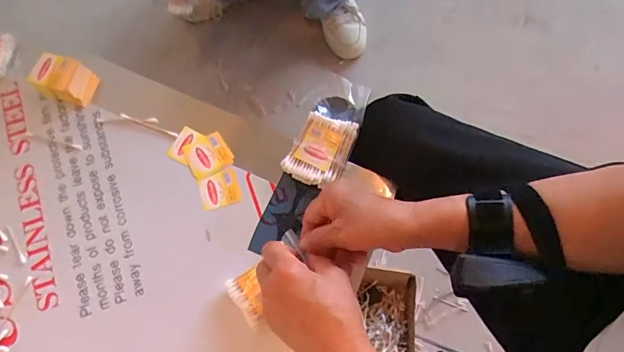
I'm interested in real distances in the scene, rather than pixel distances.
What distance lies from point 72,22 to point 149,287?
4.437 feet

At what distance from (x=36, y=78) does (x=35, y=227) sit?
0.169m

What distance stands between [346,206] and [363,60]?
0.754m

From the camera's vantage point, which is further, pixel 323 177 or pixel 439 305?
pixel 439 305

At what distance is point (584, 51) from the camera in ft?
3.201

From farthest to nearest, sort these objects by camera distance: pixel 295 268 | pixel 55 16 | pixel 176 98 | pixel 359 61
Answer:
1. pixel 55 16
2. pixel 359 61
3. pixel 176 98
4. pixel 295 268

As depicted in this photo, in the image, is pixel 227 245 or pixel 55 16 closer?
pixel 227 245

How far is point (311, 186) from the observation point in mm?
454

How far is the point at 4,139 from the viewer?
0.483 m

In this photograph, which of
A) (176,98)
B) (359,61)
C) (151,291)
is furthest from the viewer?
(359,61)

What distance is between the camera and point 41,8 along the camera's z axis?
55.13 inches

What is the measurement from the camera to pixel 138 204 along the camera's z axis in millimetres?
461

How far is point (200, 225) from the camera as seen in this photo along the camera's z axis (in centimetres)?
45.4

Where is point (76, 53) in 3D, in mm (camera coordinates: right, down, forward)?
(-848, -439, 1491)

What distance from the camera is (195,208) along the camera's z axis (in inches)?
17.99

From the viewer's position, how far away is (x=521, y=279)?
32.7 centimetres

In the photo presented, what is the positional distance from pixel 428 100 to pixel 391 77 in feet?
0.364

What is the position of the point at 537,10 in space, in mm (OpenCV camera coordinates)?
(564, -414, 1036)

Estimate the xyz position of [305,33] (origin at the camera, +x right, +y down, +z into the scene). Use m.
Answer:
(-0.016, -0.355, 1.034)

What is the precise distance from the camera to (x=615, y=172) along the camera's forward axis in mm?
329

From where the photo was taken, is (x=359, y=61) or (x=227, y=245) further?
(x=359, y=61)

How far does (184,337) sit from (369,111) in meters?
0.314

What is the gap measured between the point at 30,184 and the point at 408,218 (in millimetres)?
416
